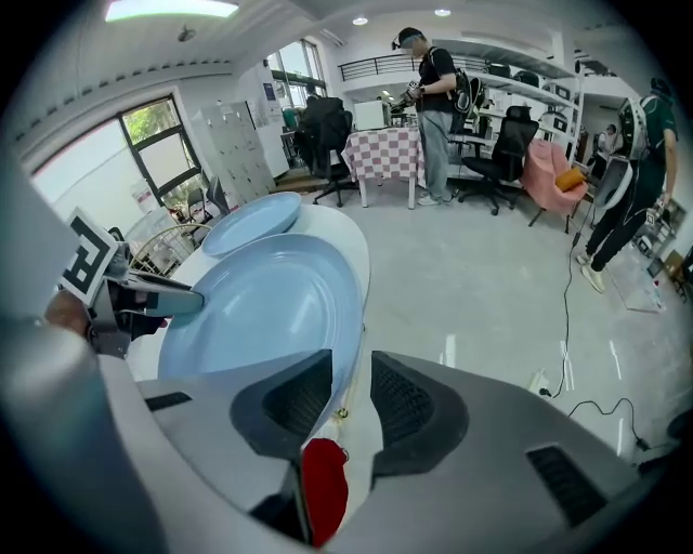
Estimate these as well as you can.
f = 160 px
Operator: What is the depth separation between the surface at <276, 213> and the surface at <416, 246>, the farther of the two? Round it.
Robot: About 0.82 m further away.
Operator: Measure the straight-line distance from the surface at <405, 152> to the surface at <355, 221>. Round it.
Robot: Roughly 0.76 m in a straight line.
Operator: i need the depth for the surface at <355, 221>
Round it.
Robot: 1.54 m or so.
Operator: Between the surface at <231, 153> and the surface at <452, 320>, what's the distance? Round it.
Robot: About 3.32 m, straight-line.
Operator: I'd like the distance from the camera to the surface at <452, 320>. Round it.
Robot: About 0.75 m from the camera.
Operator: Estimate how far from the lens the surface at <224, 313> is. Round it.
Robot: Maybe 0.16 m.
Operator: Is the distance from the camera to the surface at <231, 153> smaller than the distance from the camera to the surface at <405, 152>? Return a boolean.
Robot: False
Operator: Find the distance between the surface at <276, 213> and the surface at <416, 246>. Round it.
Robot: Straight line: 1.06 m.
